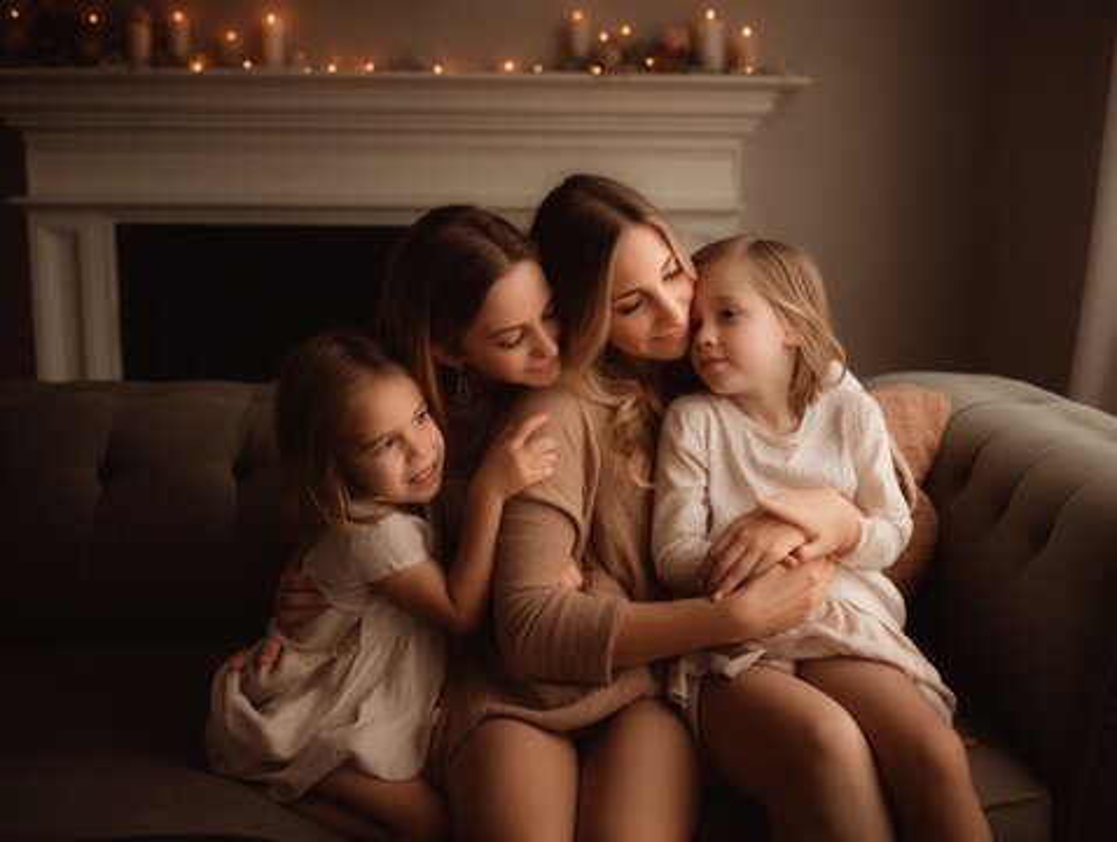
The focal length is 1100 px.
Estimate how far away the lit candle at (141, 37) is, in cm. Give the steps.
Edge pixels: (140, 7), (139, 67)
Real span: about 18.9 cm
Span in the image = sqrt((140 - 139)^2 + (67 - 7)^2) = 60 px
Distance from the camera = focal length * real span / span in the image = 1100 * 18.9 / 60 = 346.5 cm
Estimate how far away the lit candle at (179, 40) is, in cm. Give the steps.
Edge pixels: (179, 10), (181, 64)
Real span: about 17.3 cm
Span in the image = sqrt((181 - 179)^2 + (64 - 10)^2) = 54 px
Distance from the camera = focal length * real span / span in the image = 1100 * 17.3 / 54 = 352.4 cm
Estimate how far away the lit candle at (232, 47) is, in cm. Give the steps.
Edge pixels: (231, 28), (231, 67)
Real span: about 12.6 cm
Span in the image = 67 - 28 = 39 px
Distance from the camera = focal length * real span / span in the image = 1100 * 12.6 / 39 = 355.4 cm
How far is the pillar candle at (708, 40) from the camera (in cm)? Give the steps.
Edge pixels: (709, 8), (711, 72)
Real span: about 20.6 cm
Span in the image = sqrt((711 - 709)^2 + (72 - 8)^2) = 64 px
Distance from the camera = focal length * real span / span in the image = 1100 * 20.6 / 64 = 354.1 cm
